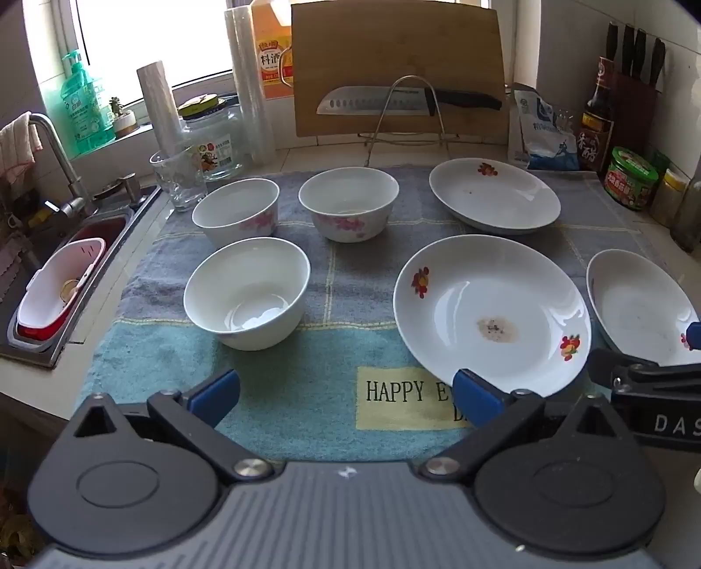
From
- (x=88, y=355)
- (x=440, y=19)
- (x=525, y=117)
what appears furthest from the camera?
(x=525, y=117)

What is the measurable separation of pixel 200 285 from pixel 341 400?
16.0 centimetres

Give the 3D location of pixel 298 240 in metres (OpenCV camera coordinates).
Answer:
(-0.055, -0.059, 0.376)

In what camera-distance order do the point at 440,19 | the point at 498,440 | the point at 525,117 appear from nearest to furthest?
the point at 498,440 → the point at 440,19 → the point at 525,117

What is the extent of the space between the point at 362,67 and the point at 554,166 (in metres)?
0.372

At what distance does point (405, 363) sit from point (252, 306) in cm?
15.0

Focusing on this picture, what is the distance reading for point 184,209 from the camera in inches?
18.45

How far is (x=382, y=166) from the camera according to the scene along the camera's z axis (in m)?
0.493

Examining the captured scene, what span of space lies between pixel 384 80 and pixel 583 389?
1.639ft

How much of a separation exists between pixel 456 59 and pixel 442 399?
20.19 inches

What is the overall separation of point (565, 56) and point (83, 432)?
2.586 ft

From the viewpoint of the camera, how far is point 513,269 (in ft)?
0.983

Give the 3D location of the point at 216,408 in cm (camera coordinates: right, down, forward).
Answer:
(-4.9, 4.5, 11.1)

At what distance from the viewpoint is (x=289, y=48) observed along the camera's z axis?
1.395ft

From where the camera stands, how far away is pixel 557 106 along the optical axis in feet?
1.574

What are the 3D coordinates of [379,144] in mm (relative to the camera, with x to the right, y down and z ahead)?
(64, -277, 569)

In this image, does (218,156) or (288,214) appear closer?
(288,214)

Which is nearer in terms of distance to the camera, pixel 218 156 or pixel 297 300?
pixel 297 300

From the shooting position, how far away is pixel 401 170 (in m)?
0.484

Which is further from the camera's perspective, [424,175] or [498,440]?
[424,175]

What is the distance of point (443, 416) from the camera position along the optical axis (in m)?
0.223

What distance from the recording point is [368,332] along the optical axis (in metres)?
0.282

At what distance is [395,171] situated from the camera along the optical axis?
0.483 meters
